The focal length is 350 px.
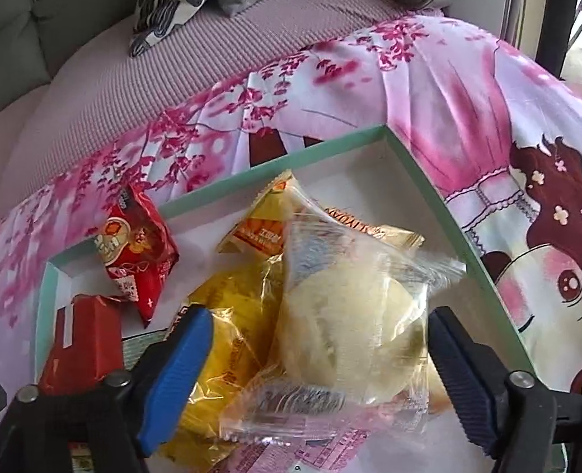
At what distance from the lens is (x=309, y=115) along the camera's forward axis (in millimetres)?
283

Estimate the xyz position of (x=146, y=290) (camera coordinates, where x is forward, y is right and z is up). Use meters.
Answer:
(0.208, -0.094, -0.035)

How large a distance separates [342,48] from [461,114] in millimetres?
149

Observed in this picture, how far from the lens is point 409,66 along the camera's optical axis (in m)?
0.282

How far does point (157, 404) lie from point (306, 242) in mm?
87

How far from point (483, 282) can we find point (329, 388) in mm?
97

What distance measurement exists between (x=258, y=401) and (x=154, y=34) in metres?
0.500

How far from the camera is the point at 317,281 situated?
0.413ft

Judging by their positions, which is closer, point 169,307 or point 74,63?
point 169,307

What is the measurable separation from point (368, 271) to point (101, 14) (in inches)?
37.05

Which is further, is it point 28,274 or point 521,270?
point 28,274

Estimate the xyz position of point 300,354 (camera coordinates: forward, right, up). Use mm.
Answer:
(116, 3, -41)

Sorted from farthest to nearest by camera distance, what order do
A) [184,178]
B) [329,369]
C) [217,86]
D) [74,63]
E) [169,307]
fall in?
1. [74,63]
2. [217,86]
3. [184,178]
4. [169,307]
5. [329,369]

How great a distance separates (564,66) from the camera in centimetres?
81.6

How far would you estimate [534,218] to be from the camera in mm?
178

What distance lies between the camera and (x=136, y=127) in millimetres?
356

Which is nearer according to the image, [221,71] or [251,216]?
[251,216]

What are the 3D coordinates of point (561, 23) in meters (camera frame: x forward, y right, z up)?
(0.578, 0.724, 0.570)

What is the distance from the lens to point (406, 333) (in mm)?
110

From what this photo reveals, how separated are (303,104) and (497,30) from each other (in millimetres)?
420

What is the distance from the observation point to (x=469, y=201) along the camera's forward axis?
0.201 meters

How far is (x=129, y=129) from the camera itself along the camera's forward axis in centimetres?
36.4

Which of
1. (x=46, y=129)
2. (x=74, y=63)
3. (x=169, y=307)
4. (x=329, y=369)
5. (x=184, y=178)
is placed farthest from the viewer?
(x=74, y=63)
